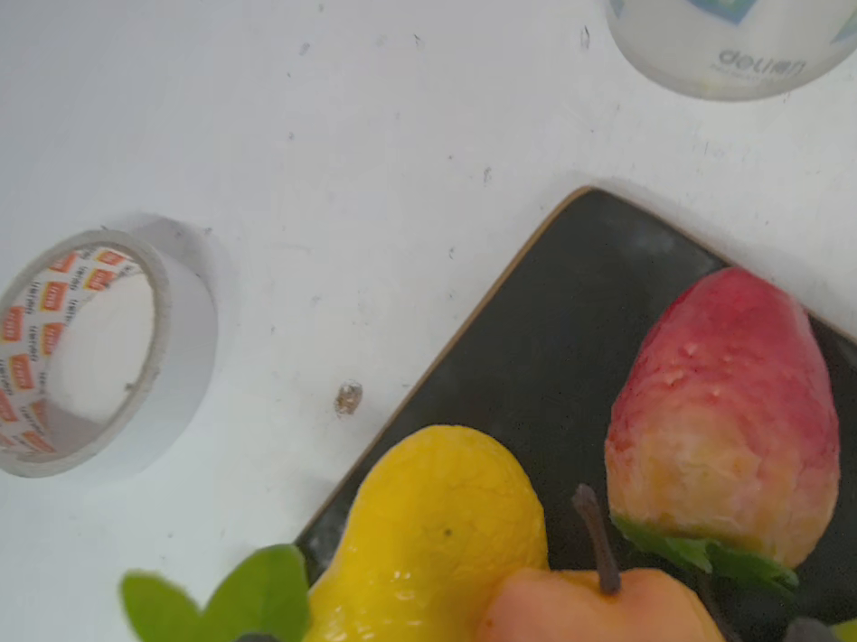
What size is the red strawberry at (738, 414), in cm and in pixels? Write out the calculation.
Actual span ≈ 6.3 cm
Edges: (694, 540), (783, 291)
Span in pixels = √((783 − 694)² + (540 − 291)²) = 264 px
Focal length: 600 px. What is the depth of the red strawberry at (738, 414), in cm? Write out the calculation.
Distance = focal length × actual span / span in pixels = 600 × 6.3 / 264 = 14.3 cm
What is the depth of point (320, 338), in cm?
23.1
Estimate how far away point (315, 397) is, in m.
0.224
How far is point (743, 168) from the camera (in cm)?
20.8
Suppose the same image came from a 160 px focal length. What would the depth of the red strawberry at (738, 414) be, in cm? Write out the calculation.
Distance = focal length × actual span / span in pixels = 160 × 6.3 / 264 = 3.8 cm
